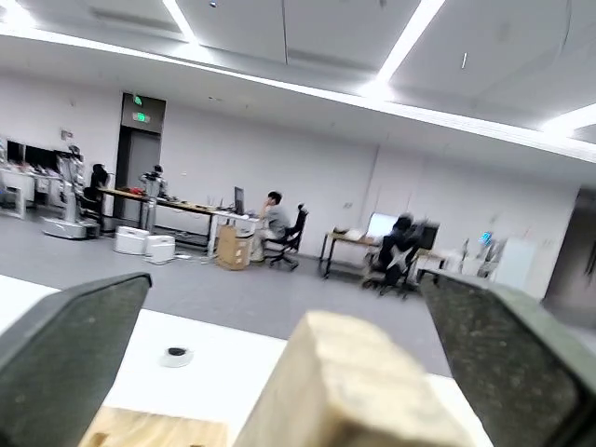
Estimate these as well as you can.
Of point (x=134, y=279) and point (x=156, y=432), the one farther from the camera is point (x=156, y=432).
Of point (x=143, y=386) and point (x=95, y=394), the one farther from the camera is point (x=143, y=386).
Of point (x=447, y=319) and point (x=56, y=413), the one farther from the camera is point (x=447, y=319).
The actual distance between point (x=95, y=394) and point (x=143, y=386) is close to 313 mm.
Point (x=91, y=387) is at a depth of 66 mm.
